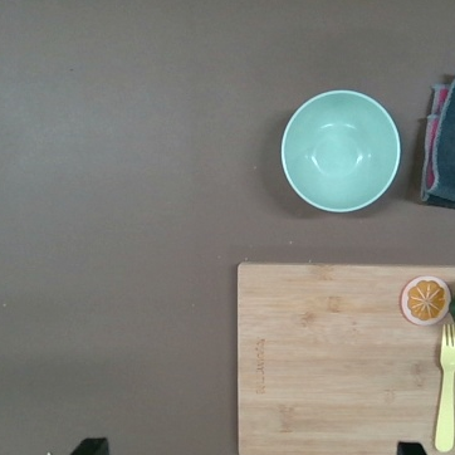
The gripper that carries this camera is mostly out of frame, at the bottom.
Question: how far ahead along the gripper direction is the cutting board at (341,377)
Answer: approx. 0.404 m

Question: How big is the sideways gap from the hand to the cutting board at (341,377), and which way?
Answer: 0.076 m to the right

